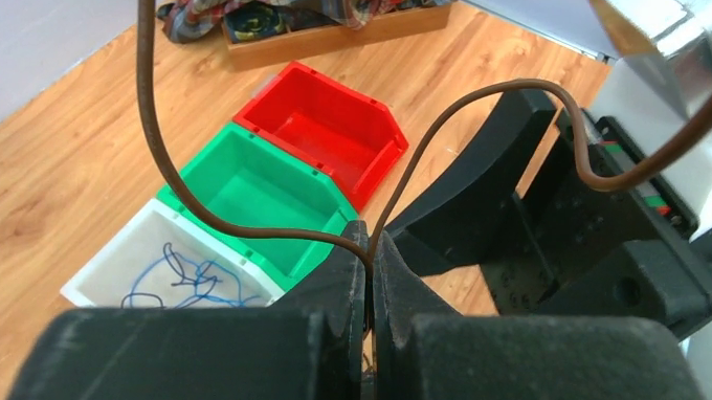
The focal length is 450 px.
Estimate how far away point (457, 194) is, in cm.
17.0
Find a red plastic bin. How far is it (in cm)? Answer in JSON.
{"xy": [334, 127], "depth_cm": 61.8}
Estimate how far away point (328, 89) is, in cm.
57.1
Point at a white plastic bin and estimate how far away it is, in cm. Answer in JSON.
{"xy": [164, 266], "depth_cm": 50.9}
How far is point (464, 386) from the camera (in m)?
0.031
